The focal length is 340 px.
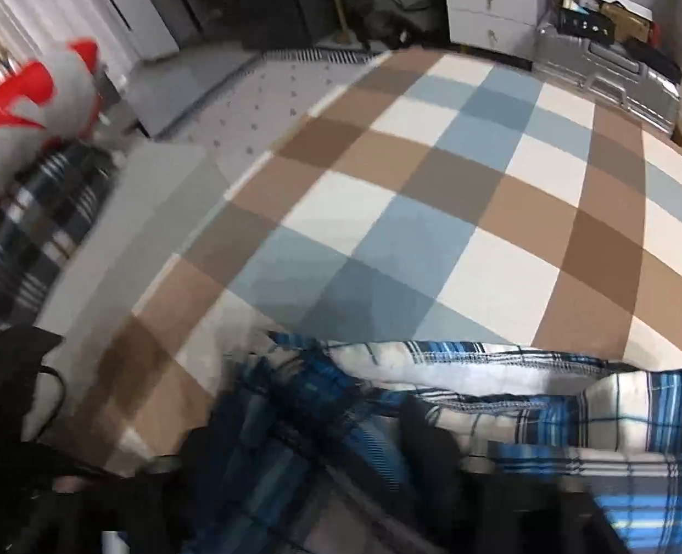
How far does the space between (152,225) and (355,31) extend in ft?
5.29

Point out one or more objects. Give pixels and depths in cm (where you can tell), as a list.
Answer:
- plaid garment (531, 413)
- silver case (608, 78)
- dark plaid cloth (31, 242): 17.7 cm

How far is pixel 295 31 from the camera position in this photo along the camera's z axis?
1368mm

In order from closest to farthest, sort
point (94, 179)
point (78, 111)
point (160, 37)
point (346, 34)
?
point (78, 111) → point (94, 179) → point (346, 34) → point (160, 37)

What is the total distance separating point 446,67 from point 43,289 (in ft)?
1.53

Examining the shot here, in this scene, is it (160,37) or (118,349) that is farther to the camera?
(160,37)

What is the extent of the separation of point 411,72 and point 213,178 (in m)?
0.26

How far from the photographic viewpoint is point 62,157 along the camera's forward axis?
19.5 centimetres

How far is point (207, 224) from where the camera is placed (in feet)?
0.94

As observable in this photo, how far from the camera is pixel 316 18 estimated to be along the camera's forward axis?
4.321 feet

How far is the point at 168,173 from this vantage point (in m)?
0.26

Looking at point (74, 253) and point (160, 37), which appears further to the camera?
point (160, 37)

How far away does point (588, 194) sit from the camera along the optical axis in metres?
0.23

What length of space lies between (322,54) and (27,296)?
63.37 inches

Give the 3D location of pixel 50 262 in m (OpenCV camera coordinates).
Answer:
(-0.229, -0.018, 0.200)

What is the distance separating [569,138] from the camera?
0.26m

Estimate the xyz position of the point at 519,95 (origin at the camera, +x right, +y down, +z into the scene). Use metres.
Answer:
(0.195, -0.201, 0.299)

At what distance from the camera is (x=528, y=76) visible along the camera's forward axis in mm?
309
